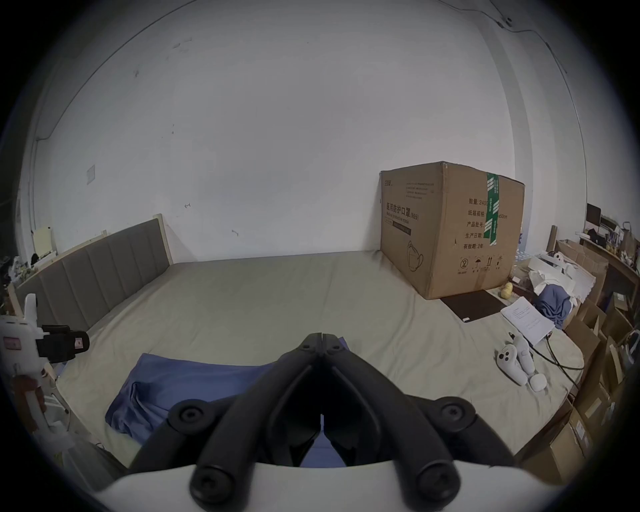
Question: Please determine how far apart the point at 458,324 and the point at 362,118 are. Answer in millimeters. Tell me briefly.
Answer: The 3D distance between the point at 458,324 and the point at 362,118 comes to 1143 mm.

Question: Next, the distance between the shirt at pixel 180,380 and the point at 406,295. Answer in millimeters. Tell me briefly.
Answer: As the crow flies, the shirt at pixel 180,380 to the point at 406,295 is 787 mm.

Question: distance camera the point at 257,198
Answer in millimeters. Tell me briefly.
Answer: The depth of the point at 257,198 is 1073 mm.

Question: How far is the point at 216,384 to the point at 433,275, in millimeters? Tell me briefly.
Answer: Taking depth into account, the point at 216,384 and the point at 433,275 are 745 mm apart.

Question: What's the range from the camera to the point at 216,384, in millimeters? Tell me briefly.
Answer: Looking through the camera, the point at 216,384 is about 338 mm away.

